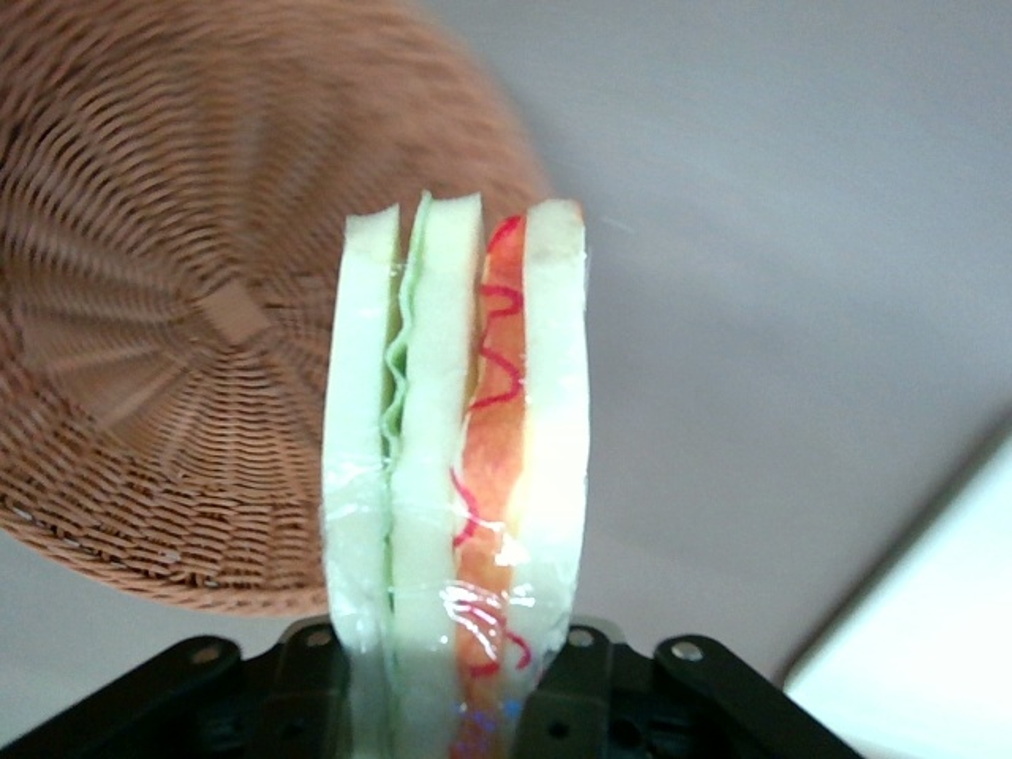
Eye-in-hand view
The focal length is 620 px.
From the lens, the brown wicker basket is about twenty-five centimetres away.
